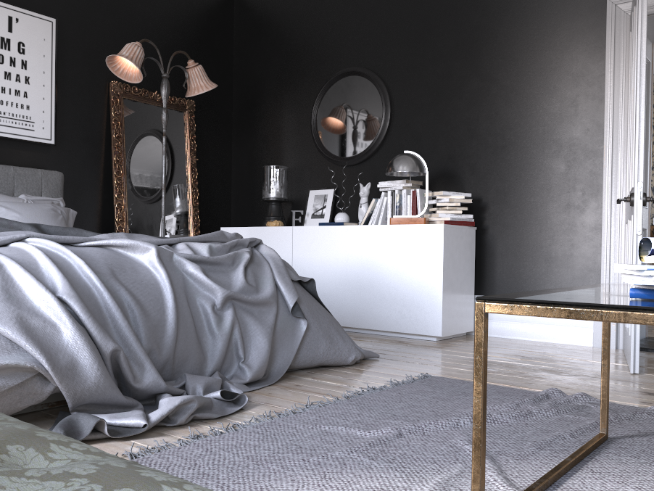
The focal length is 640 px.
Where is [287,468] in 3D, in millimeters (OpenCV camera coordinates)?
(-119, 672, 1926)

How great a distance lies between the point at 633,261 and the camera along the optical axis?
12.0 feet

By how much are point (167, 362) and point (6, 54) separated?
11.7 ft

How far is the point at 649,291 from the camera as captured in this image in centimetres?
144

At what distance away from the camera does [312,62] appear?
6.43 meters

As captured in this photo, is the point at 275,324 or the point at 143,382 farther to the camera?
the point at 275,324

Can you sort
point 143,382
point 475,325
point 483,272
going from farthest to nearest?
point 483,272 > point 143,382 > point 475,325

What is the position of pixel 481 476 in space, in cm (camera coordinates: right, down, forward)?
(35, 52, 145)

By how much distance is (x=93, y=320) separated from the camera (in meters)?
2.45

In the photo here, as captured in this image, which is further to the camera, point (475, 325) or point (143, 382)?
point (143, 382)

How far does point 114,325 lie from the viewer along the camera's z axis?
2587 millimetres

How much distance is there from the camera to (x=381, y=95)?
5.88 meters

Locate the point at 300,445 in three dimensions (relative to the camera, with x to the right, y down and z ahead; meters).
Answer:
(-0.09, 0.68, 2.15)

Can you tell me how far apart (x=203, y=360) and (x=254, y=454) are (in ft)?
3.33

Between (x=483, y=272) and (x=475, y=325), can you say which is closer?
(x=475, y=325)

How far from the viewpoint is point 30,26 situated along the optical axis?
17.1 feet

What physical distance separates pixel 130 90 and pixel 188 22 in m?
1.12

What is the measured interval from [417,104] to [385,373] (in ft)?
9.71

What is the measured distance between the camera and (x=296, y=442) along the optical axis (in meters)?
2.19

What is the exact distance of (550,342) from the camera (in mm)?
4900

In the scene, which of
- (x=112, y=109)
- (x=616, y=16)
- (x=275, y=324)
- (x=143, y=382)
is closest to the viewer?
(x=143, y=382)

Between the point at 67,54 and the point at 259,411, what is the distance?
4210mm

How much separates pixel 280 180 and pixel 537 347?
9.67 ft
